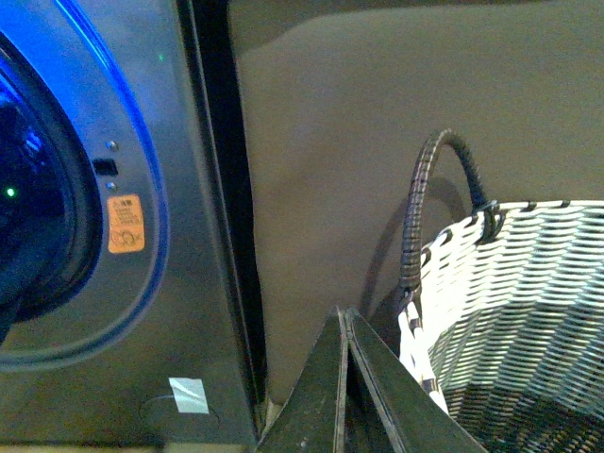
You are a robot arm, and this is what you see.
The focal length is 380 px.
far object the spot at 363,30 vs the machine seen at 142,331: machine seen at 142,331
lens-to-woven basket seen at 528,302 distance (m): 0.386
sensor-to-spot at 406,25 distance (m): 0.263
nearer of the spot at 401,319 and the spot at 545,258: spot at 401,319
